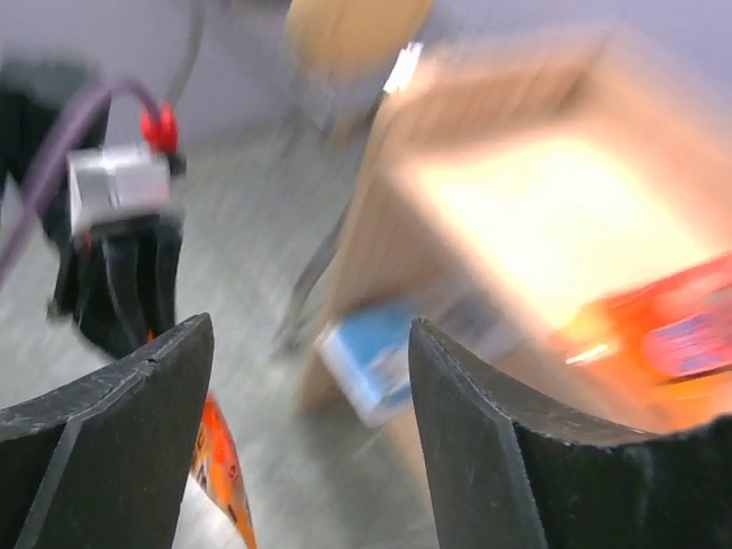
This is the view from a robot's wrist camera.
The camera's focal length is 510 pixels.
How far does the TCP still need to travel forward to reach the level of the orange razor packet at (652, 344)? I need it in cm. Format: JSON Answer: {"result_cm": 4.8}
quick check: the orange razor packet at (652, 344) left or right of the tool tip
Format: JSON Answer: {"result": "right"}
